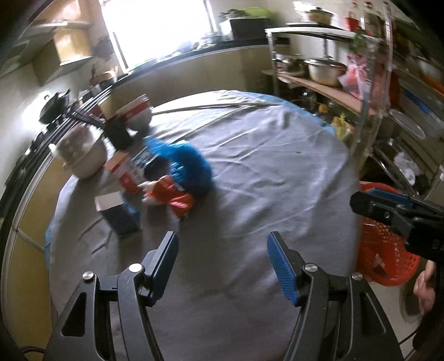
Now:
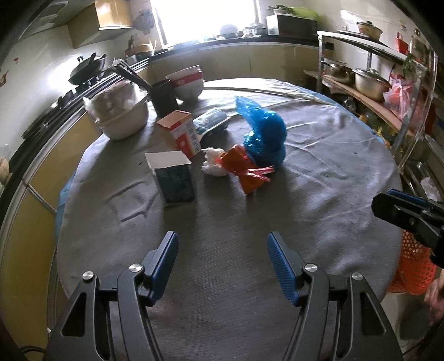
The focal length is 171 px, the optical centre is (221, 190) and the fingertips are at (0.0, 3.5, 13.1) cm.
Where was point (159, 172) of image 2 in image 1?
[105, 213]
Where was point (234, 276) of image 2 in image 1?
[171, 292]
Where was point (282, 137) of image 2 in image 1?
[199, 163]
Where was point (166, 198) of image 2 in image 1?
[118, 232]
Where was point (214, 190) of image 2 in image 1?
[155, 218]
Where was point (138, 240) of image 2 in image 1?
[104, 267]
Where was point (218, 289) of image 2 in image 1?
[160, 303]
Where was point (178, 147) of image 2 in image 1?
[123, 184]
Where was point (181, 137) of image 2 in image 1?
[124, 176]
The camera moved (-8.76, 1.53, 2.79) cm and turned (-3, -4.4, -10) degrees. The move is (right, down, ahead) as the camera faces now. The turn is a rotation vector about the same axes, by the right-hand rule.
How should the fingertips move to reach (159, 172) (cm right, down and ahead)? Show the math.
In image 1: (105, 213)
Lens distortion: too large to triangulate
Depth ≈ 20.4 cm
Right of the camera ≈ -7.8 cm
Down from the camera ≈ -2.3 cm
From the fingertips = (right, down, depth) - fingertips = (-7.8, -2.3, 20.4) - (0.0, 3.5, 13.1) = (-7.8, -5.8, 7.3) cm
Is that point where the fingertips would close? no
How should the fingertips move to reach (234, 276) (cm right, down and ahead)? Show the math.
In image 1: (171, 292)
Lens distortion: too large to triangulate
Depth ≈ 17.7 cm
Right of the camera ≈ 1.4 cm
Down from the camera ≈ 9.7 cm
From the fingertips = (right, down, depth) - fingertips = (1.4, 9.7, 17.7) - (0.0, 3.5, 13.1) = (1.4, 6.2, 4.6) cm
Is that point where the fingertips would close? no
